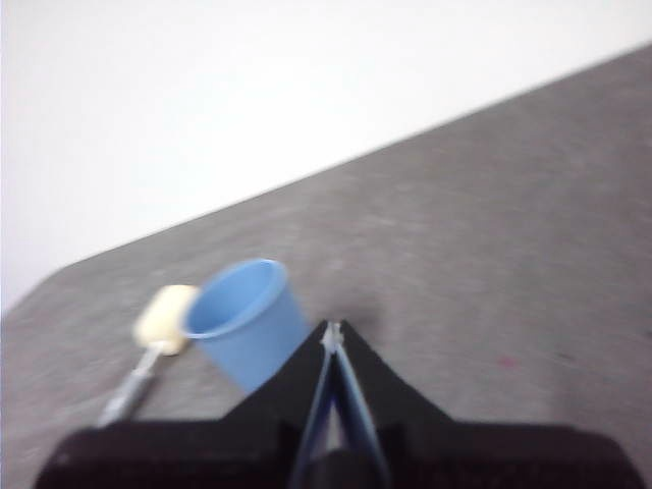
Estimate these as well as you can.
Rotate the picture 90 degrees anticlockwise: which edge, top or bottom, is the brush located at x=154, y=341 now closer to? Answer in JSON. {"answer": "bottom"}
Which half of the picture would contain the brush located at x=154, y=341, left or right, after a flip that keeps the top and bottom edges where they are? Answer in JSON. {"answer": "right"}
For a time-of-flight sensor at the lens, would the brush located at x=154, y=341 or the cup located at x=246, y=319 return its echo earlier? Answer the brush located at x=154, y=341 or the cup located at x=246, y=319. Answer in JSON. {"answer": "the cup"}
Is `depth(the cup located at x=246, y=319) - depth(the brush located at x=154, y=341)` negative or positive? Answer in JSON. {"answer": "negative"}
